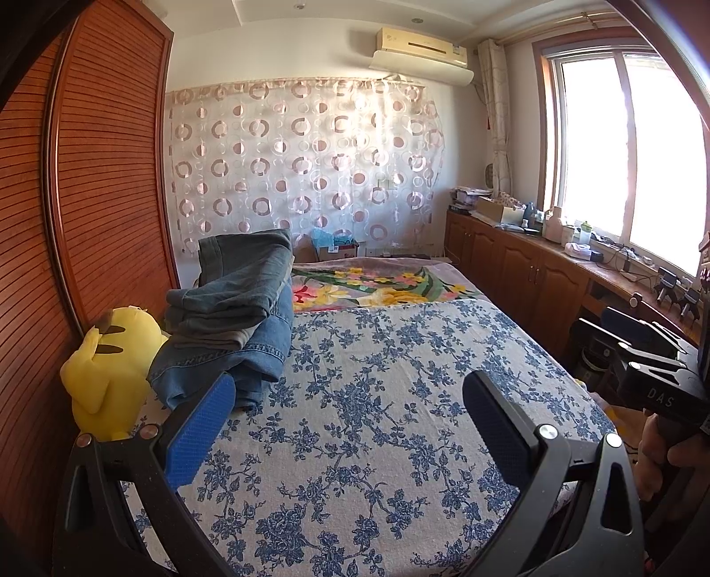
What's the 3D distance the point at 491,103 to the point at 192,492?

About 2644 mm.

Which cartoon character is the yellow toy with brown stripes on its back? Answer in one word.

Pikachu

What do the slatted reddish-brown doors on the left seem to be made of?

Wood

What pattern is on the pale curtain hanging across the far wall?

Pinkish-brown rings and dots

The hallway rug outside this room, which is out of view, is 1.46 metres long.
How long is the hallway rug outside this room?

The hallway rug is 1.46 metres long.

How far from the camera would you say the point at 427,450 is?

About 250 mm.

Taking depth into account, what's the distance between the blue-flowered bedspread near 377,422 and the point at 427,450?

About 67 mm.

